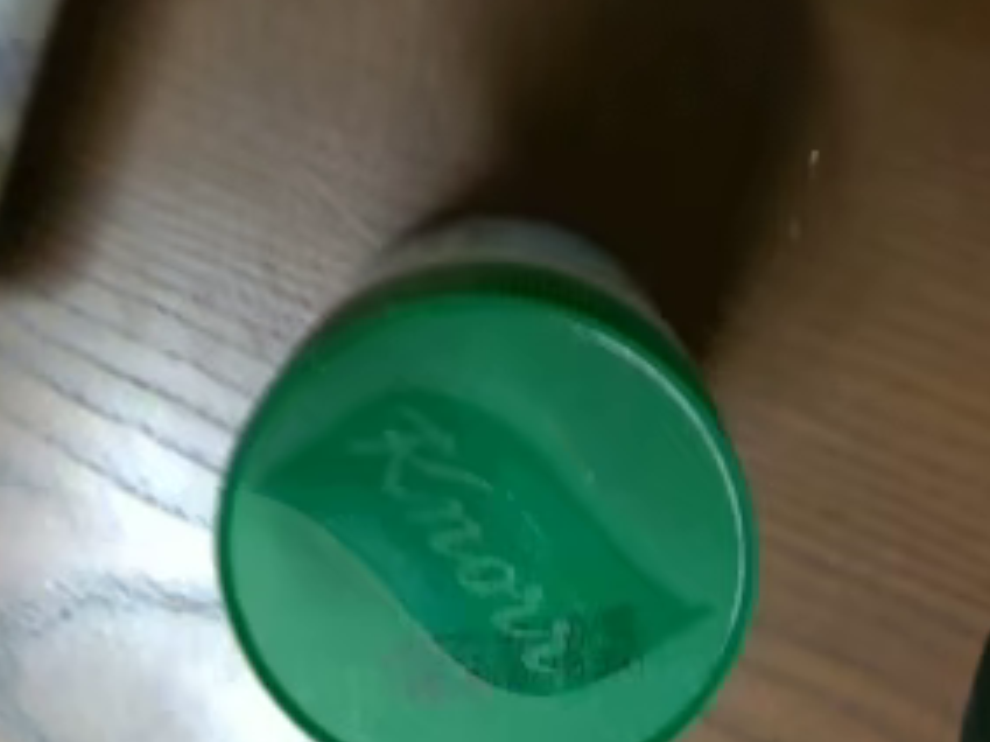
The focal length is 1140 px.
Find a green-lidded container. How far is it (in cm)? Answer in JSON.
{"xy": [488, 509], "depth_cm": 13.5}
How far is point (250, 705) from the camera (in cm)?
23.9
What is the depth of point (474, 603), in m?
0.136
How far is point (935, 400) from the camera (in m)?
0.207
